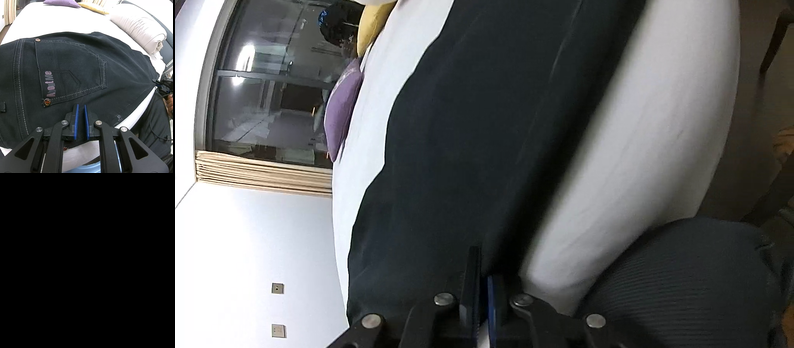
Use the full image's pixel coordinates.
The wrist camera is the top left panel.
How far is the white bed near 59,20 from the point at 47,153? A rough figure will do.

0.43 meters

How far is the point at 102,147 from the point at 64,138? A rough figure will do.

0.04 meters

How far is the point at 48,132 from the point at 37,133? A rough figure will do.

0.01 meters

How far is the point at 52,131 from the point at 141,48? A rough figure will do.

0.78 meters

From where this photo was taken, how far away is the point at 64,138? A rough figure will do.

0.06 meters

